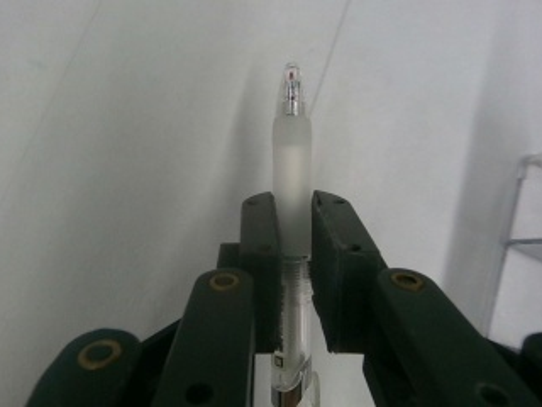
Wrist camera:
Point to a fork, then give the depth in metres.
I don't see any fork in this image.
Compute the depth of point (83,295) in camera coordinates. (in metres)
0.124 meters
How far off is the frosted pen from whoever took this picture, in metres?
0.090 meters
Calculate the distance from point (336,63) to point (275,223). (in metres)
0.098 meters
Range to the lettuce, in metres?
I can't spot any lettuce.
